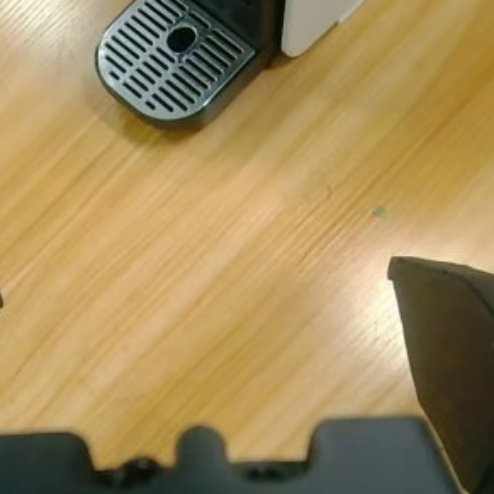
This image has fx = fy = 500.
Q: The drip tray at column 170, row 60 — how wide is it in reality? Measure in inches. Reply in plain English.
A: The real-world width of the drip tray at column 170, row 60 is close to 3.4 inches.
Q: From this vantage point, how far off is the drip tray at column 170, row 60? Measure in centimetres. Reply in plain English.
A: The drip tray at column 170, row 60 appears at a camera distance of 30.5 centimetres.
